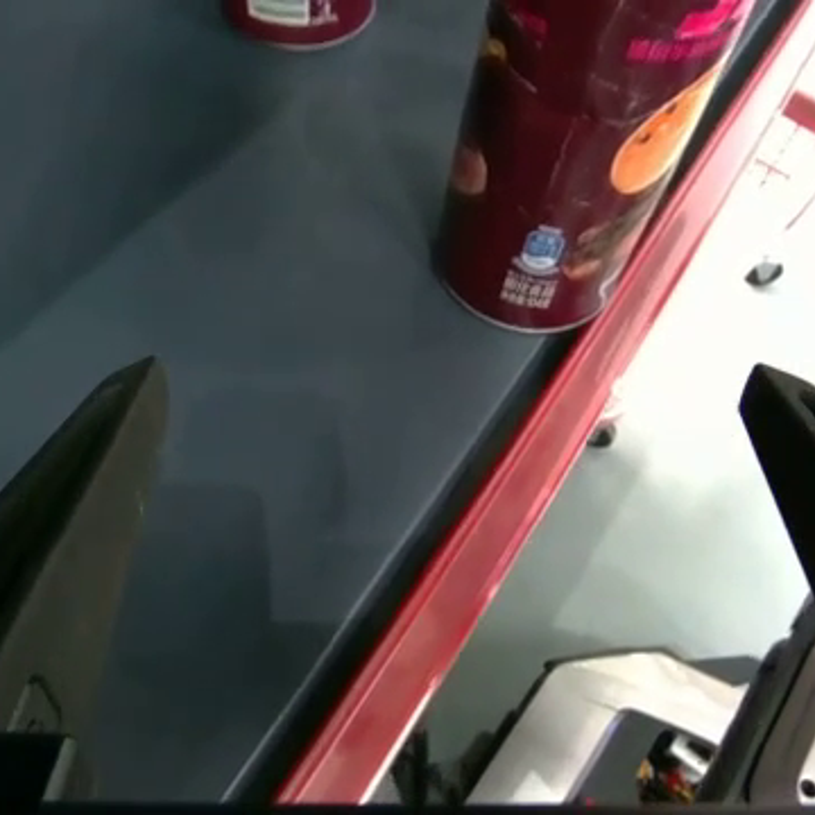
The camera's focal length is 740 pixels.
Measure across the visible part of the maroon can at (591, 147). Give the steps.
True size ≈ 6.0 cm
Edges: (471, 93), (667, 182)
Size in pixels = √((667 − 471)² + (182 − 93)²) = 215 px
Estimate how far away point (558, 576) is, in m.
1.203
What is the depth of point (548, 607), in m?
1.176
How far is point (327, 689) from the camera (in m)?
0.199
